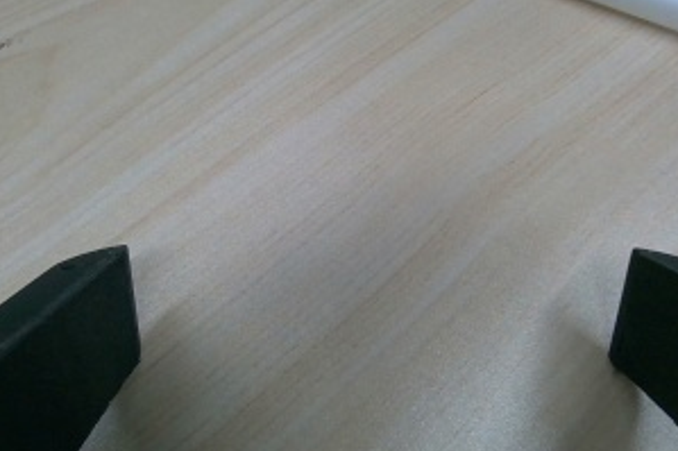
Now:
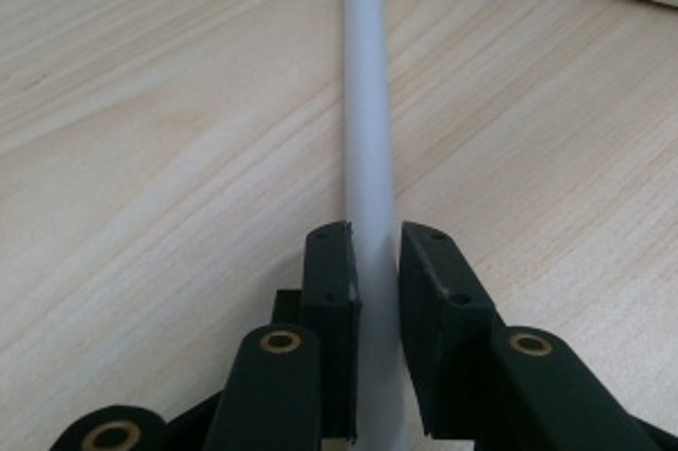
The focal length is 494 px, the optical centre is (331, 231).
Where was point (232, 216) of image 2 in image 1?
[265, 57]
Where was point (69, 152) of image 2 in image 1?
[115, 14]
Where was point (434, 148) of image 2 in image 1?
[447, 3]
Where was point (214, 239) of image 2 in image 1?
[250, 74]
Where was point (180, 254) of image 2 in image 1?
[219, 86]
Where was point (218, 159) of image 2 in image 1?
[251, 15]
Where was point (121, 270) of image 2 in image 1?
[166, 99]
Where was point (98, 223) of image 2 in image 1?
[144, 64]
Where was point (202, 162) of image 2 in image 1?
[236, 17]
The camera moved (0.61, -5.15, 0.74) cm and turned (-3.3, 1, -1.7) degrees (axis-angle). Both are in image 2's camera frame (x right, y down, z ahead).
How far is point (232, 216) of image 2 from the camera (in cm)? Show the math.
Match in image 1: (265, 57)
Lens distortion: small
With the camera's turn undone = (265, 57) rotated by (3.3, -1, 1.7) degrees = (260, 22)
Parallax in y = 22 − 216 = -194 px
Pixels from centre = 22 − 231 = -209 px
Depth = (focal length × move down − pixels from centre × move ahead) / parallax = (494 × (-5.15) − (-209) × 0.74) / (-194) = (-2544.1 − (-154.66)) / (-194) = -2389.44 / (-194) = 12.3 cm
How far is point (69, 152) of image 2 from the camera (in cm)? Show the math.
Match in image 1: (115, 14)
Lens distortion: small
With the camera's turn undone = (115, 14) rotated by (3.3, -1, 1.7) degrees = (106, -30)
Parallax in y = -30 − 152 = -182 px
Pixels from centre = -30 − 231 = -261 px
Depth = (focal length × move down − pixels from centre × move ahead) / parallax = (494 × (-5.15) − (-261) × 0.74) / (-182) = (-2544.1 − (-193.14)) / (-182) = -2350.96 / (-182) = 12.9 cm
